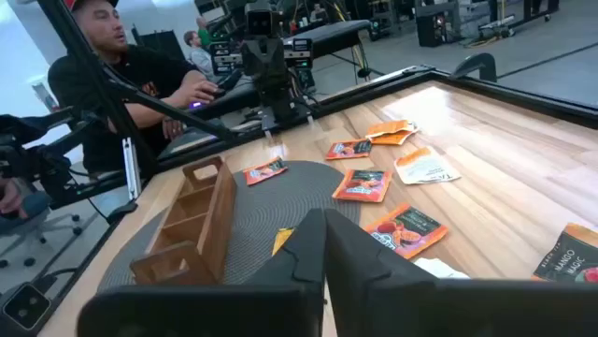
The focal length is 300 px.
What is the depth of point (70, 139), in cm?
74.6
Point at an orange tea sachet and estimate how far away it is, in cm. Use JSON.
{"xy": [264, 171], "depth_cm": 54.8}
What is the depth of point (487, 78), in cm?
63.9
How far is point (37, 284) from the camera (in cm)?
39.3
